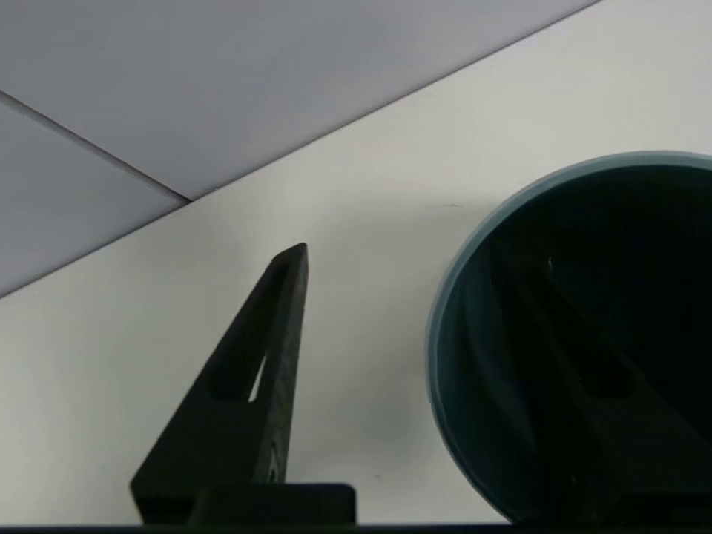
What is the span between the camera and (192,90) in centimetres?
16.3

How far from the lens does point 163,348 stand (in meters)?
0.222

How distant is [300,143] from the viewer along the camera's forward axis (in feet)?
0.747

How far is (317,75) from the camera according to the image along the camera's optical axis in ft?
0.598

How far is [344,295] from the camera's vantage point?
21.0cm

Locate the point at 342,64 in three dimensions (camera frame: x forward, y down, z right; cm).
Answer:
(18.3, -7.7, -0.5)

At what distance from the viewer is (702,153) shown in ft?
0.635

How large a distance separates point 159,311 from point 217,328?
0.032 metres

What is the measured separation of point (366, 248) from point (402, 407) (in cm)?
6.9

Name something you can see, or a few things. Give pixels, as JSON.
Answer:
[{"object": "cup", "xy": [471, 296]}]

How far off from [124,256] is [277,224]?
8.0cm

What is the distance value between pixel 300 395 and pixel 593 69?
0.191 metres

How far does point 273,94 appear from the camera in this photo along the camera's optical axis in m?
0.183

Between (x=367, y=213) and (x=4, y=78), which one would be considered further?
(x=367, y=213)

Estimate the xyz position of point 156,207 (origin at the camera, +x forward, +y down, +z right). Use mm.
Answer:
(228, -28, -95)

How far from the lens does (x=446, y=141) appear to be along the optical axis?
0.704 ft

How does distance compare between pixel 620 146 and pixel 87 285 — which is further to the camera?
pixel 87 285
